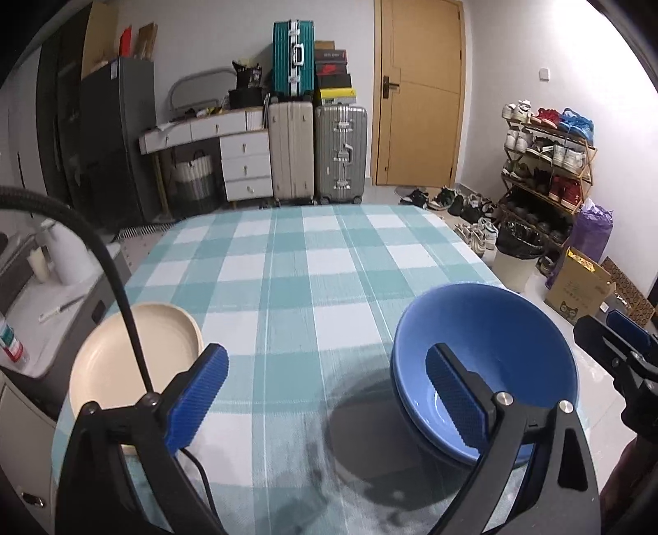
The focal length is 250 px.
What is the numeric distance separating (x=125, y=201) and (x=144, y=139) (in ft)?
1.714

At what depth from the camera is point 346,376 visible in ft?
0.822

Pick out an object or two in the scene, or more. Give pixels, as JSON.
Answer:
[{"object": "cream plates", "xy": [107, 365]}]

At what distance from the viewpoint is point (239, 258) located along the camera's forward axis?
0.433 m

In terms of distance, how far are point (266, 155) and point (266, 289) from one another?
4.842ft

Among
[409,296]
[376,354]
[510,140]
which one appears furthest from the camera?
[510,140]

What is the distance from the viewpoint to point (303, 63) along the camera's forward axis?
4.010 feet

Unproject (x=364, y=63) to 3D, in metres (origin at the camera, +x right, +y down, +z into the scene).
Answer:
(0.317, -1.755, 1.564)

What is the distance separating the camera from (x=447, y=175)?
7.410ft

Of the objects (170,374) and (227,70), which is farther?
(227,70)

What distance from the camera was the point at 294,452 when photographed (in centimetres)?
18.3

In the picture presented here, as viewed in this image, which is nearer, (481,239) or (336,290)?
(336,290)

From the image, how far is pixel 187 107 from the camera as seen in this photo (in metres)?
1.520

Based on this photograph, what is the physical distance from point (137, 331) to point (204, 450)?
183 mm

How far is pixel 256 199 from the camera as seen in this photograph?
5.828 ft

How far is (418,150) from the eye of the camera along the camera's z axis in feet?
6.861

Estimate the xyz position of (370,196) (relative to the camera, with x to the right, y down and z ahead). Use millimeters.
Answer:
(357, -637, 2008)

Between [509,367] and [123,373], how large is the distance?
0.427 m
